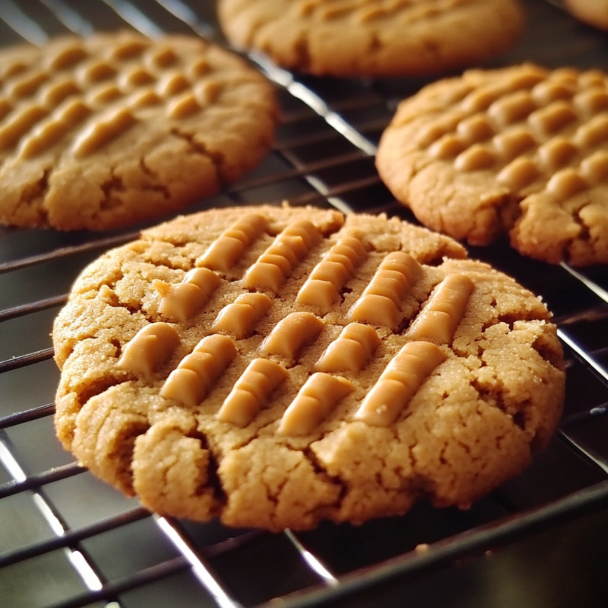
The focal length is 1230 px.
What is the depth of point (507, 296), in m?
0.192
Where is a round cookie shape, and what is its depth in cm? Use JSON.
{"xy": [301, 370], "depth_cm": 17.7}
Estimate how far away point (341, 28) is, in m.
0.262
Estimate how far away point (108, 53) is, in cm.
25.7
